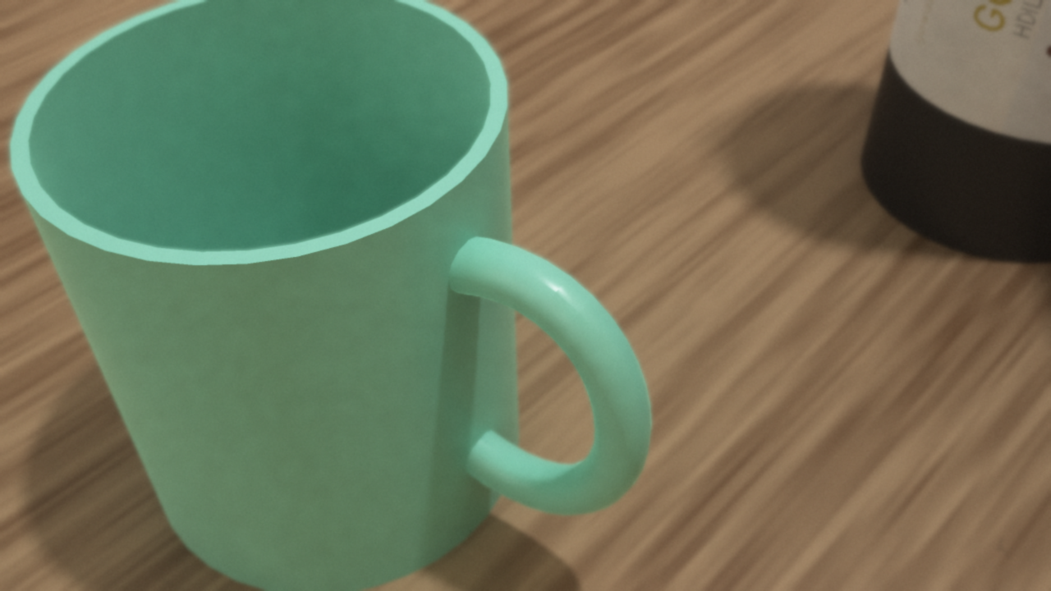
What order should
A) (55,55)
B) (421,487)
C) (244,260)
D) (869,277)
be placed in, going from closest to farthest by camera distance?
(244,260)
(421,487)
(869,277)
(55,55)

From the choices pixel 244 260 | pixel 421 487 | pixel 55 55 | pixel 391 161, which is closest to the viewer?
pixel 244 260

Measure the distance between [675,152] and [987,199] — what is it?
9.2 cm

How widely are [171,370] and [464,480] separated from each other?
67 mm

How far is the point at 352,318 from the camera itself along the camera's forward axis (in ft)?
0.55

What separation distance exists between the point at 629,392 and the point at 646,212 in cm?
14.1

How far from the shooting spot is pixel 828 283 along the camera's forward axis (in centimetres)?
28.4

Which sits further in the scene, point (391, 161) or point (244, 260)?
point (391, 161)

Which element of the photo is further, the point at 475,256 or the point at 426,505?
the point at 426,505

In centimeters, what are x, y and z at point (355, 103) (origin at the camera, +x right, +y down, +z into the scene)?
(-3.7, -4.2, 23.1)

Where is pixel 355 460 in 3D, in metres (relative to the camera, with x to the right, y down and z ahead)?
(-0.031, 0.030, 0.192)

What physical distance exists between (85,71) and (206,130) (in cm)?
3.4

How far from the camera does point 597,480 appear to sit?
0.621ft

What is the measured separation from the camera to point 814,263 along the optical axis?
0.29 metres

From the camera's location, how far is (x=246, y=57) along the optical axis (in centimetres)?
22.1

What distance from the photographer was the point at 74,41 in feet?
1.25

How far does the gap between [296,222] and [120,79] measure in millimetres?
60

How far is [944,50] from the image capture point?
26.4 cm

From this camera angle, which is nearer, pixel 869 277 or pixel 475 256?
pixel 475 256

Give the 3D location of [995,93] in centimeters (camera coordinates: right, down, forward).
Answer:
(11.5, -4.9, 25.9)

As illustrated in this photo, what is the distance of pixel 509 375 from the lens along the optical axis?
8.66 inches

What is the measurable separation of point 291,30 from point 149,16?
0.03 m

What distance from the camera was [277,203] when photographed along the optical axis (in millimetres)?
249
